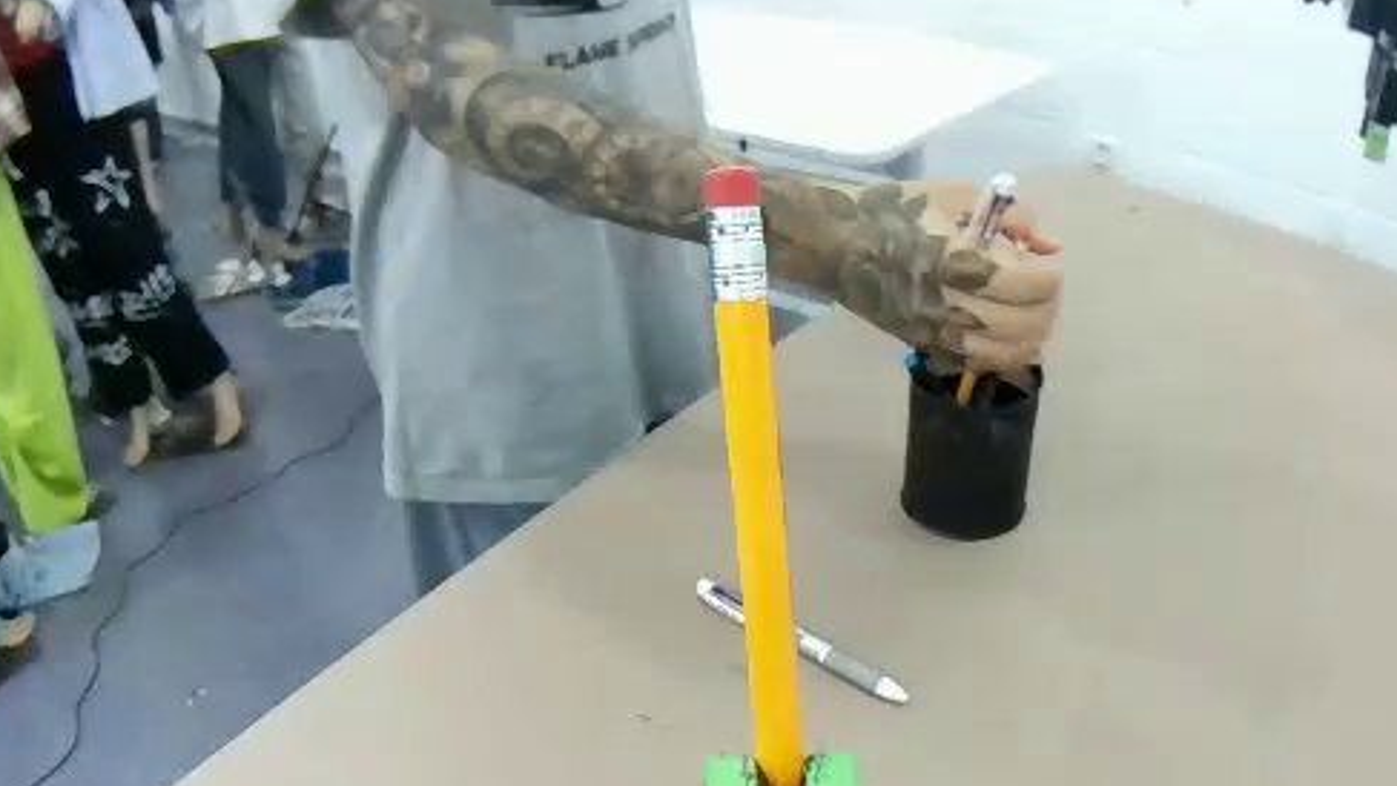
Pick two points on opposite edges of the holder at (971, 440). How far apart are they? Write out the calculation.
True span ≈ 7.2 cm
Edge pixels: (907, 443), (1027, 456)
Span in the image = √((1027 - 907)² + (456 - 443)²) = 121 px
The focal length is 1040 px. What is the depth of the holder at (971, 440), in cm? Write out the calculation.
Distance from the camera = focal length × true span / span in the image = 1040 × 7.2 / 121 = 61.9 cm
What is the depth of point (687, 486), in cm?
68.3
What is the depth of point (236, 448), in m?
2.37
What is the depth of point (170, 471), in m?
2.31
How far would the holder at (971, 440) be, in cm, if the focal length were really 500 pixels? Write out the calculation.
Distance from the camera = focal length × true span / span in the image = 500 × 7.2 / 121 = 29.8 cm
